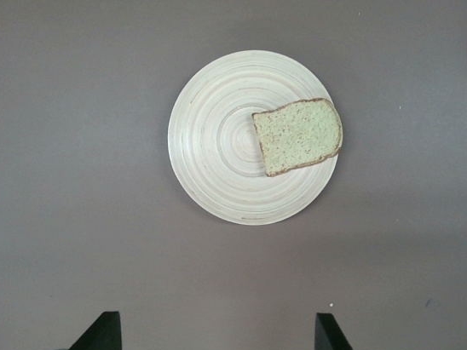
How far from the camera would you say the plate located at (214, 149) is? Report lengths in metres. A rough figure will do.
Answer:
0.61 m.
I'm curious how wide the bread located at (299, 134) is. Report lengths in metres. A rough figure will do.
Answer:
0.14 m.
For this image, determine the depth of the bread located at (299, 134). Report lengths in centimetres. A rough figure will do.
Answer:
57 cm.
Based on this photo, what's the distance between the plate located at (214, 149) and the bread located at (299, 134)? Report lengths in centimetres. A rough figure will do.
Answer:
16 cm.
